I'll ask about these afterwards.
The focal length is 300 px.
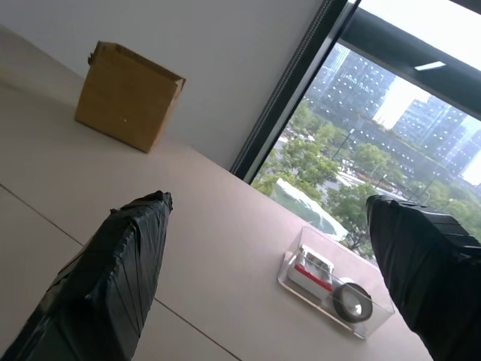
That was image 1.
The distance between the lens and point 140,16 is 80.0 centimeters.
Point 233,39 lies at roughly 81.2 centimeters from the camera.
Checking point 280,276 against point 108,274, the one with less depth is point 108,274.
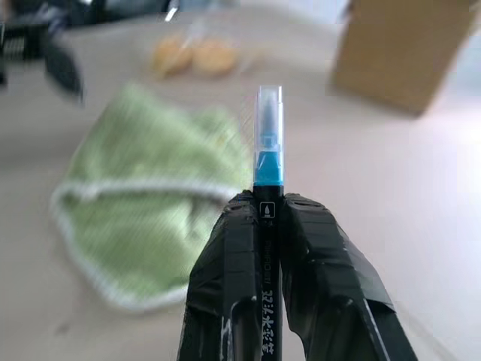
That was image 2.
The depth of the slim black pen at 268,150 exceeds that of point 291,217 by 2.3 centimeters.
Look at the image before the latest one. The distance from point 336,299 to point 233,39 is 70.5 centimeters.
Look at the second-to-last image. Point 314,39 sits 87.0 centimeters from the camera.
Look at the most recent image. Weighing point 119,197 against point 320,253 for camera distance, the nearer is point 320,253.
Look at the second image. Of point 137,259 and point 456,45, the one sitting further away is point 456,45.
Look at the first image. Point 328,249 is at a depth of 49.4 centimeters.
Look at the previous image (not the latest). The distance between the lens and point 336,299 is 38.0 centimeters.
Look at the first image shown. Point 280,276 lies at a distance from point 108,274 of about 37.5 centimeters.
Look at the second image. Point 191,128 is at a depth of 30.5 centimeters.
